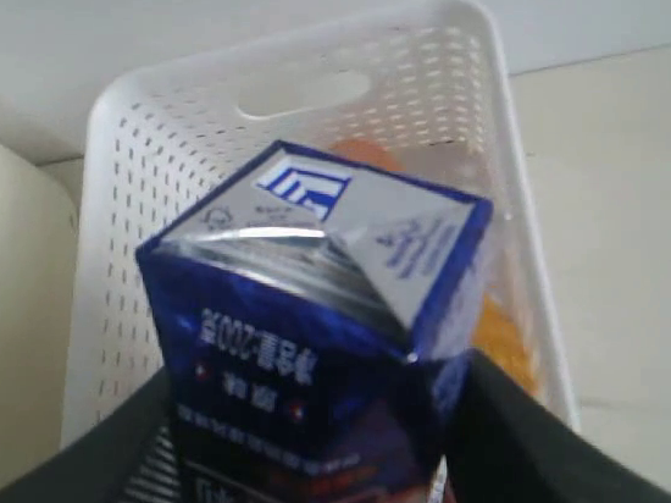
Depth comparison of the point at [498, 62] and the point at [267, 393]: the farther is the point at [498, 62].
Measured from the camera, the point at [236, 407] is 81 millimetres away.
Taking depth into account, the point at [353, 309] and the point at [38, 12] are 215 millimetres apart.
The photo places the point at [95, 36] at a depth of 237 millimetres.
